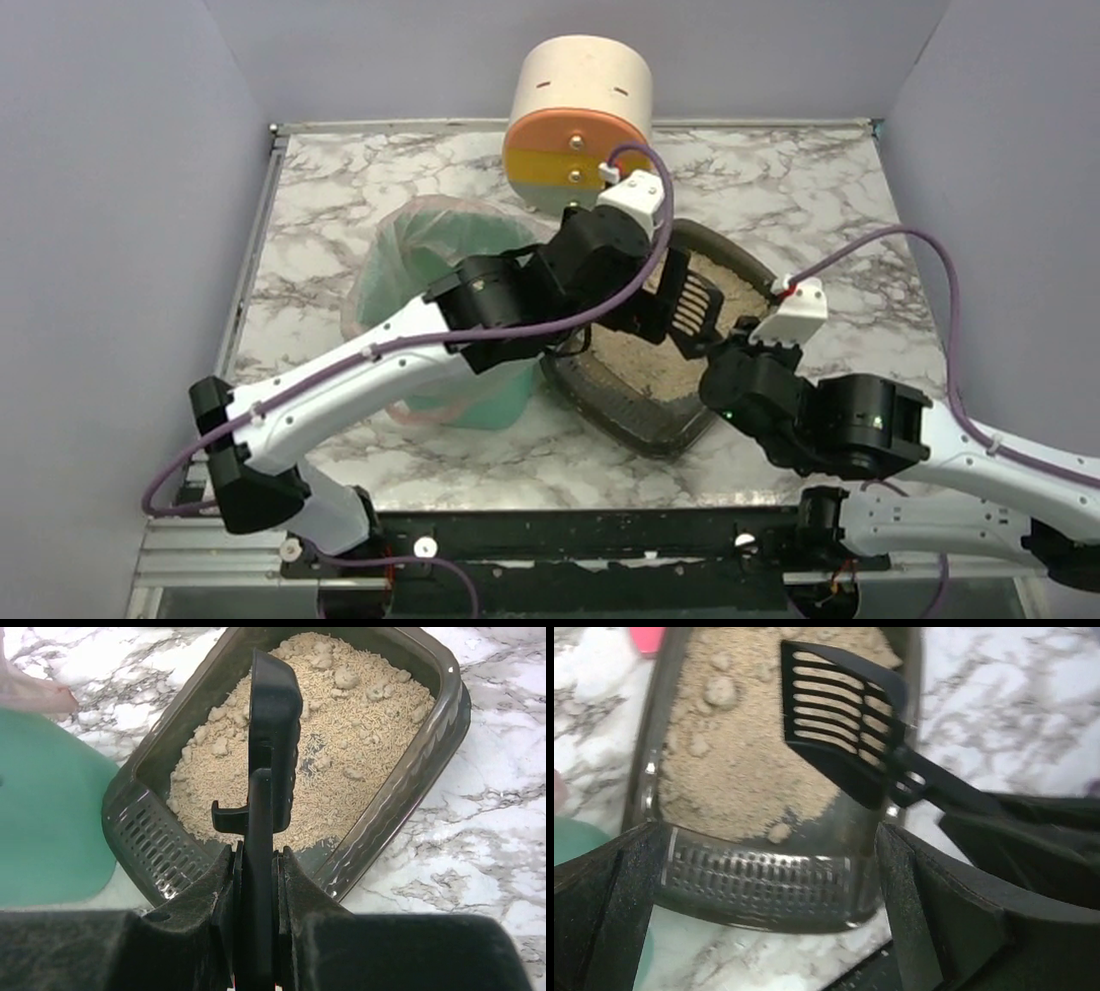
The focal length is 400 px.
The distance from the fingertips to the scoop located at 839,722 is 16.3 cm.
